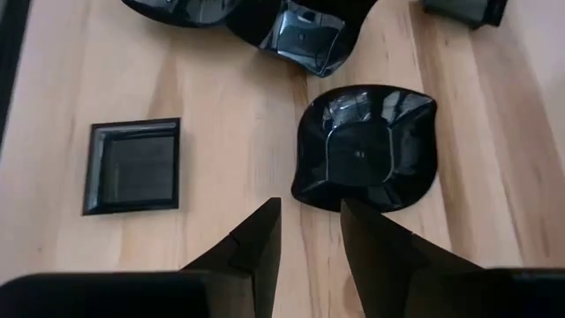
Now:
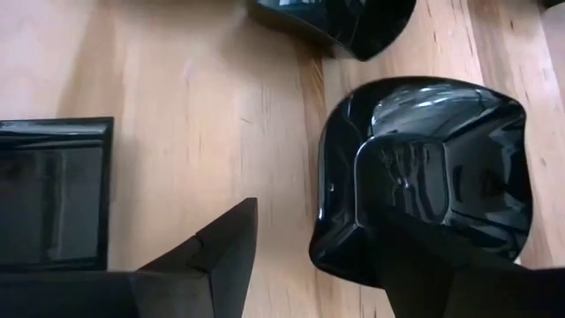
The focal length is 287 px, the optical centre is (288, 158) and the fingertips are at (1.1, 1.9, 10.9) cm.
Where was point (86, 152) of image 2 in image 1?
[165, 138]
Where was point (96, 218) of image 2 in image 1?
[171, 177]
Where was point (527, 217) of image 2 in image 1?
[431, 172]
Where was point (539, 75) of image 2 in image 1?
[466, 78]
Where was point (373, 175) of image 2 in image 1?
[339, 150]
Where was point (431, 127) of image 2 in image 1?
[375, 117]
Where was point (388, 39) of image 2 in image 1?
[341, 63]
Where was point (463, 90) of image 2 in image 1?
[392, 93]
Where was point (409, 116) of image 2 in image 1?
[358, 111]
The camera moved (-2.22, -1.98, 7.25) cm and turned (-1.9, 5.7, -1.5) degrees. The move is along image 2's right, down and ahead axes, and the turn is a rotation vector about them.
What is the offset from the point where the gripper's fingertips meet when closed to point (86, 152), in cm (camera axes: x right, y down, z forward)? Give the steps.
Same point in image 1: (165, 138)
Lens distortion: small
Corrected for the turn = (165, 138) rotated by (1.9, -5.7, 1.5) degrees = (130, 123)
Disparity in x = 130 − 86 = 44 px
Pixels from centre = 130 − 288 = -158 px
Depth = (focal length × move right − pixels from centre × move ahead) ÷ disparity = (287 × (-2.22) − (-158) × 7.25) ÷ 44 = (-637.14 − (-1145.5)) ÷ 44 = 508.36 ÷ 44 = 11.6 cm
Right of the camera = (x − centre x) × depth ÷ focal length = (86 − 288) × 11.6 ÷ 287 = -8.2 cm
Down from the camera = (y − centre y) × depth ÷ focal length = (152 − 158) × 11.6 ÷ 287 = -0.2 cm
Offset = (right, down, depth) − fingertips = (-8.2, -0.2, 11.6) − (1.1, 1.9, 10.9) = (-9.3, -2.1, 0.7) cm
If I closed now, would that point be between the fingertips? no
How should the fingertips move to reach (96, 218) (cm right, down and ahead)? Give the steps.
Same point in image 1: (171, 177)
Lens distortion: small
Corrected for the turn = (171, 177) rotated by (1.9, -5.7, 1.5) degrees = (136, 165)
Disparity in y = 165 − 218 = -53 px
Pixels from centre = 165 − 158 = 7 px
Depth = (focal length × move down − pixels from centre × move ahead) ÷ disparity = (287 × (-1.98) − 7 × 7.25) ÷ (-53) = (-568.26 − 50.75) ÷ (-53) = -619.01 ÷ (-53) = 11.7 cm
Right of the camera = (x − centre x) × depth ÷ focal length = (96 − 288) × 11.7 ÷ 287 = -7.8 cm
Down from the camera = (y − centre y) × depth ÷ focal length = (218 − 158) × 11.7 ÷ 287 = 2.4 cm
Offset = (right, down, depth) − fingertips = (-7.8, 2.4, 11.7) − (1.1, 1.9, 10.9) = (-8.9, 0.5, 0.8) cm
If I closed now, would that point be between the fingertips? no
